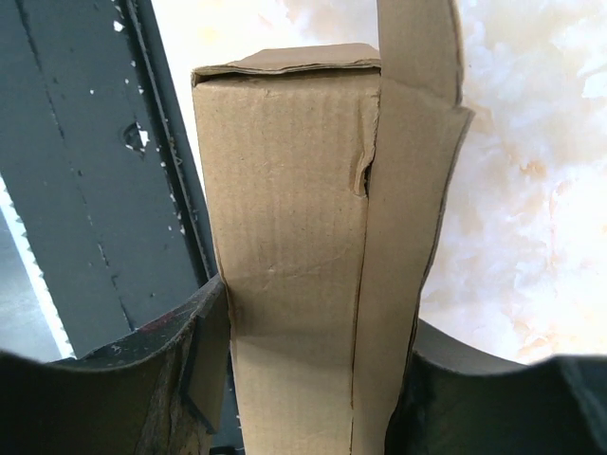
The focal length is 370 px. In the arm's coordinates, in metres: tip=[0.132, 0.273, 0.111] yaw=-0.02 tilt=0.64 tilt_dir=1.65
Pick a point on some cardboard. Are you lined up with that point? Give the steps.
Cardboard: at (325, 263)
Where the gripper would land if it went straight down: (294, 280)
Error right in the image ≈ 0.013 m
Error up in the image ≈ 0.019 m
Image right, in the arm's axes = (cos(yaw), sin(yaw)) = (cos(-0.02), sin(-0.02)) = (1.000, -0.020)
Image up, in the arm's axes = (-sin(yaw), cos(yaw)) = (0.020, 1.000)
Move = error right · image right + error up · image up = 0.013 · (1.000, -0.020) + 0.019 · (0.020, 1.000) = (0.013, 0.019) m
New position = tip + move = (0.132, 0.273) + (0.013, 0.019) = (0.145, 0.292) m
Distance to move = √(0.013² + 0.019²) = 0.023 m
Lined up (within 0.02 m)? 0.023 ≥ 0.02, so no
